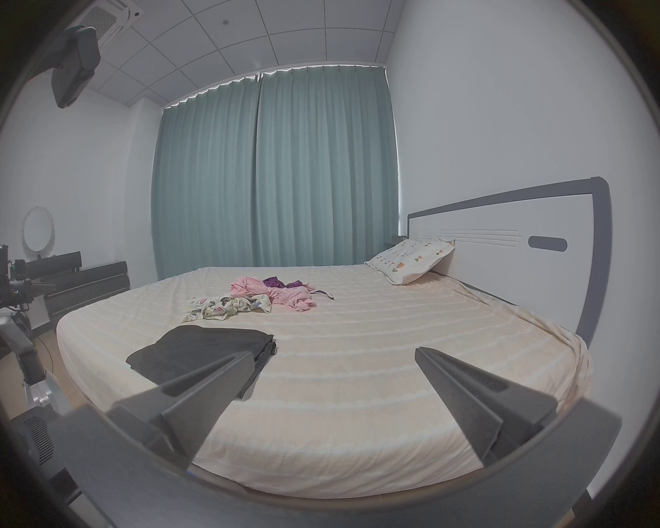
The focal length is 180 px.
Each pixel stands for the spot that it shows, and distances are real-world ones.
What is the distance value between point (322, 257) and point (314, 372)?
1.628 m

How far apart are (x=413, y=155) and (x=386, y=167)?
44.4 cm

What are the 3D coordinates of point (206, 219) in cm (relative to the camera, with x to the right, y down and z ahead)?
(-148.7, -54.3, 185.7)

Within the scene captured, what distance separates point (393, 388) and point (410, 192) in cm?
161.5

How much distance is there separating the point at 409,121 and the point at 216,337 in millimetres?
2019

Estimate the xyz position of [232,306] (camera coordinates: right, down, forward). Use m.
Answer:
(-0.361, 0.155, 0.603)

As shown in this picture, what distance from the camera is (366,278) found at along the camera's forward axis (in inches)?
42.33

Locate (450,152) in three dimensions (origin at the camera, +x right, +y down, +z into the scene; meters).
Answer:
(0.728, -0.676, 0.836)

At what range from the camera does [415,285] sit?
0.891m

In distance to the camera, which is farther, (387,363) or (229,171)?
(229,171)

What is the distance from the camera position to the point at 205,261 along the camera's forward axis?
194.0 centimetres

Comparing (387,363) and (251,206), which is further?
(251,206)

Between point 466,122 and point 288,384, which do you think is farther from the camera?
point 466,122

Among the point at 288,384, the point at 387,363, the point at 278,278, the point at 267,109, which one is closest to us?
the point at 288,384

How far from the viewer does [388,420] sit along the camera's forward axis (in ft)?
0.716

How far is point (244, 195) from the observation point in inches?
71.10

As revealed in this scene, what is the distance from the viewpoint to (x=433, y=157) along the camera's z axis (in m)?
1.027

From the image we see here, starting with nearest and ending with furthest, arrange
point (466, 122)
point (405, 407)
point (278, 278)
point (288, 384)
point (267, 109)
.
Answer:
point (405, 407), point (288, 384), point (466, 122), point (278, 278), point (267, 109)

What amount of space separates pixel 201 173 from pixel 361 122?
199.7 centimetres

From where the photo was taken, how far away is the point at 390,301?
2.337ft

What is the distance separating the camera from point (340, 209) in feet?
6.055

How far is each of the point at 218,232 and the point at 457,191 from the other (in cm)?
229.4

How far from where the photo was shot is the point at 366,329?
51.3 cm
